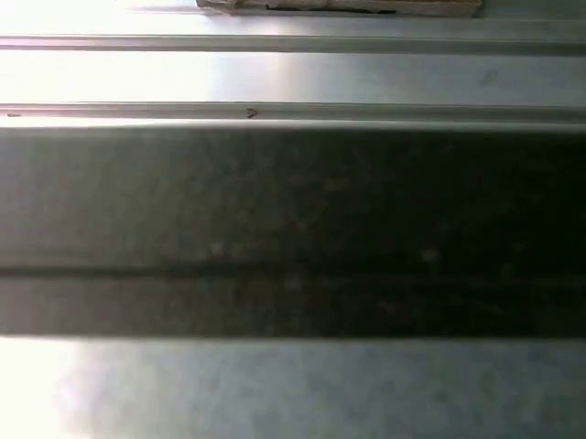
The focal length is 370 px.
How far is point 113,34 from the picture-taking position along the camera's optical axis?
206mm

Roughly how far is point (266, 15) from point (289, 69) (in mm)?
35

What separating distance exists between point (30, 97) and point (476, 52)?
25.3 cm

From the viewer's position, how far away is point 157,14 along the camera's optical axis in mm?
207

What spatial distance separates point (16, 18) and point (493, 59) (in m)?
0.273

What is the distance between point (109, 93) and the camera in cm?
20.2

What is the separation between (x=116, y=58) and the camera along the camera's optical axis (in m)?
0.204

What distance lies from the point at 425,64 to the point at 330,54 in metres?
0.054

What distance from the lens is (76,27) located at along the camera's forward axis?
0.206 metres

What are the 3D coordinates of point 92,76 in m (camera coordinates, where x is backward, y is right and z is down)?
(-0.203, -0.111, -0.083)

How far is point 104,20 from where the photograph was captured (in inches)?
8.14

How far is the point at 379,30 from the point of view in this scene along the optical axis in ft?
0.673

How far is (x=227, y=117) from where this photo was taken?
0.662 feet

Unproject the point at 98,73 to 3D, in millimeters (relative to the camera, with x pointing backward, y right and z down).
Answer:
(-203, -108, -85)

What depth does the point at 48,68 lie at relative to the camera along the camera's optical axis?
203mm

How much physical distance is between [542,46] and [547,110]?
0.039 m

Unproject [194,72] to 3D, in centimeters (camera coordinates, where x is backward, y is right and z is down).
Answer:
(-20.3, -5.4, -8.5)

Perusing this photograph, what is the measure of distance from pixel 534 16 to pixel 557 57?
0.089 ft
